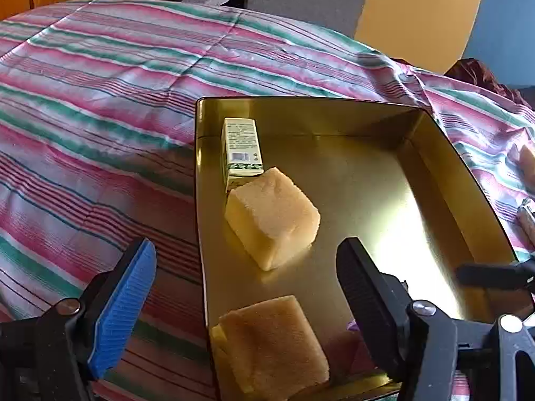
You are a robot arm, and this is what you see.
the striped cloth at (51, 131) to the yellow sponge at (272, 215) dist = 260 mm
required jaw opening for the yellow sponge at (272, 215) = 62 mm
the yellow sponge at (272, 215) vs the striped cloth at (51, 131) closest = the yellow sponge
